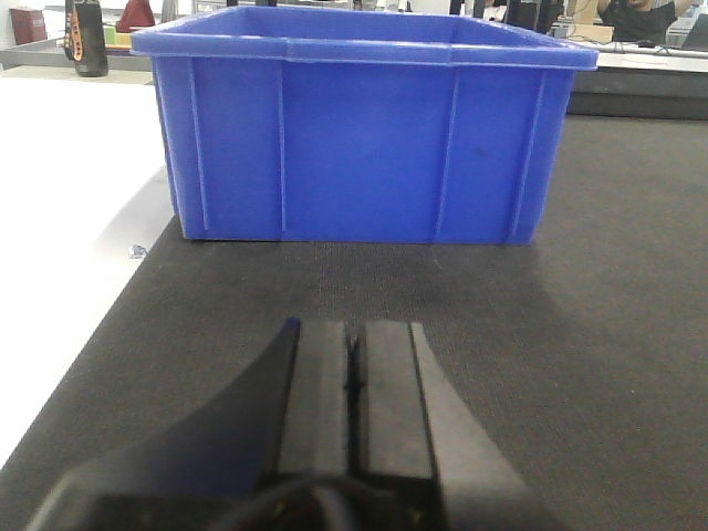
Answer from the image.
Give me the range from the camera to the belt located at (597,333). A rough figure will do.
38 centimetres or so.
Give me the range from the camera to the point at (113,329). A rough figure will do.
36 centimetres or so.
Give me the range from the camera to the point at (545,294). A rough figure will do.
42 centimetres or so.
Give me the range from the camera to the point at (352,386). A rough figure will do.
9 centimetres or so.
